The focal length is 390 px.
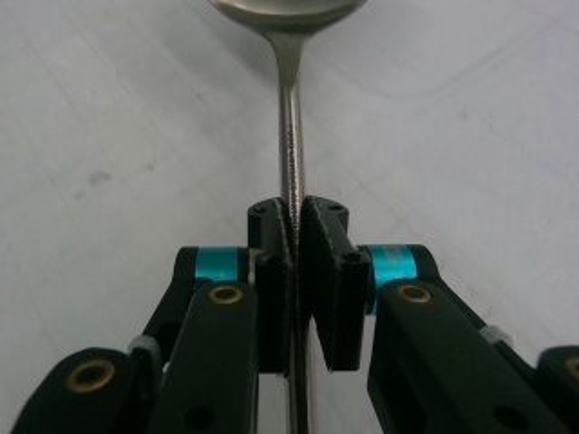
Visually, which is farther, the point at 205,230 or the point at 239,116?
the point at 239,116

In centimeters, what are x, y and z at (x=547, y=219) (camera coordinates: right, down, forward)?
(9.1, 0.1, 14.9)

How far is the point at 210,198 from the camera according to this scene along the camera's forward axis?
5.96 inches

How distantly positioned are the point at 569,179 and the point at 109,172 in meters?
0.179

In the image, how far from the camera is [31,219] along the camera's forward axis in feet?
0.478

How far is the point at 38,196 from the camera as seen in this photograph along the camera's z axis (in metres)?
0.151

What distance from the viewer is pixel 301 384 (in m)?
0.087

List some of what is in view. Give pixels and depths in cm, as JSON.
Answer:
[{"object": "spoon handle", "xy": [290, 118], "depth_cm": 10.9}]

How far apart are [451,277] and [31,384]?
0.141m

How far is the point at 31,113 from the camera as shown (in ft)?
0.567

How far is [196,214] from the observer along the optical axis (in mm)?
148

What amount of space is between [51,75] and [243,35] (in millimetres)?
98

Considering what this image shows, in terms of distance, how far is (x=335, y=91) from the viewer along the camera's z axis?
0.179 meters

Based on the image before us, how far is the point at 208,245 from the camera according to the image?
0.465 ft

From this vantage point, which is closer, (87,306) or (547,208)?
(87,306)

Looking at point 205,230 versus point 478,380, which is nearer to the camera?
point 478,380

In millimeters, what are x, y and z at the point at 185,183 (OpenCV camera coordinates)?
(-42, -13, 154)

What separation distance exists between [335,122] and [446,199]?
2.14 inches
